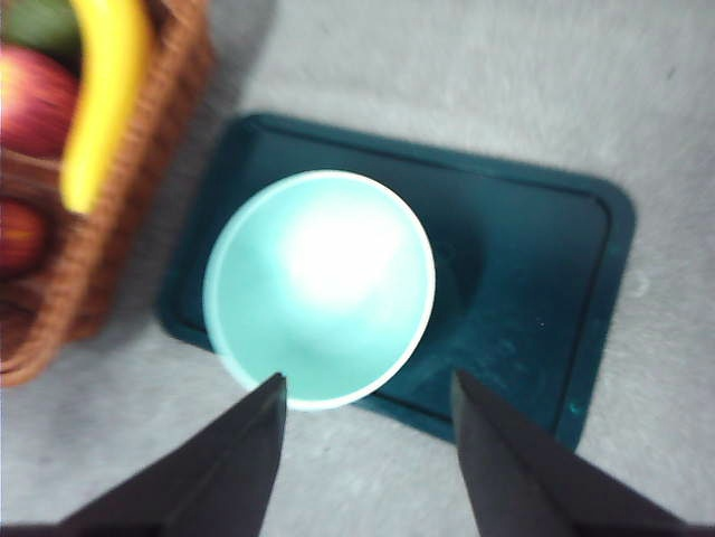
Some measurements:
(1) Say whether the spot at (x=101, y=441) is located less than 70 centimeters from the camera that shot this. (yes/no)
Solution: yes
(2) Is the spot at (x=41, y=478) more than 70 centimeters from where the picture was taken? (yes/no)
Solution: no
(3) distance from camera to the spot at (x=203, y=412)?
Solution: 31.6 centimeters
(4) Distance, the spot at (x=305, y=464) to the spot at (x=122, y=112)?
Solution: 24.4 centimeters
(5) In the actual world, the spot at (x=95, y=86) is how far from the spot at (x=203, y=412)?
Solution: 21.6 centimeters
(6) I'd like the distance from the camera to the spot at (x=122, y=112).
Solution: 31.8 centimeters
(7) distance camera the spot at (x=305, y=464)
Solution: 29.4 centimeters
